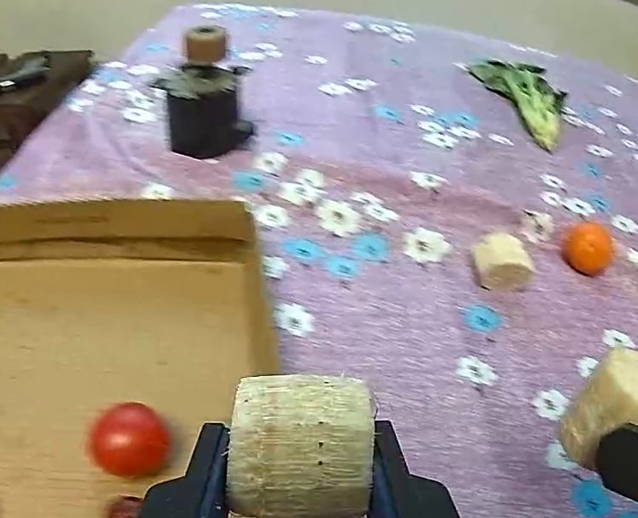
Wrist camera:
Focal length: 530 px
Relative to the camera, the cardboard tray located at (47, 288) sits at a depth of 25.7 cm.
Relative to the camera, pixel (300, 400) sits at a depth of 10.7 cm.
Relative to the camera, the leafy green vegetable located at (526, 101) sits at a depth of 48.5 cm.
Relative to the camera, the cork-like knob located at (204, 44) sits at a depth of 34.3 cm.
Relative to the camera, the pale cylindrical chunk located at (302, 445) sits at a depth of 10.0 cm.
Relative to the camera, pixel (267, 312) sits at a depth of 22.8 cm.
